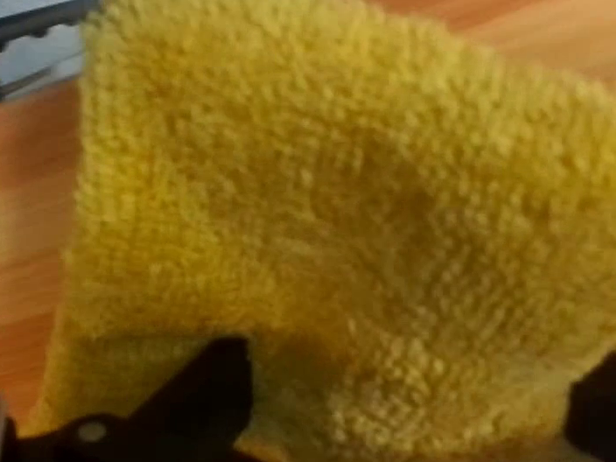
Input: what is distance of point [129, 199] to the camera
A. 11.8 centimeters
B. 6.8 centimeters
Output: A
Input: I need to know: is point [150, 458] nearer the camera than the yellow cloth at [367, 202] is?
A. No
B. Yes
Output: B
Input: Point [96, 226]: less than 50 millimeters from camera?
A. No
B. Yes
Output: A
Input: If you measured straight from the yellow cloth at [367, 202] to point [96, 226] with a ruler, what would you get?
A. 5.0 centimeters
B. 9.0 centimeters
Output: A
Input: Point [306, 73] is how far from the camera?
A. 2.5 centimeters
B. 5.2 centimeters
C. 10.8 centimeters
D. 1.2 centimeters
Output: C
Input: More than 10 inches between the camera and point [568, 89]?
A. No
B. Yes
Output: A
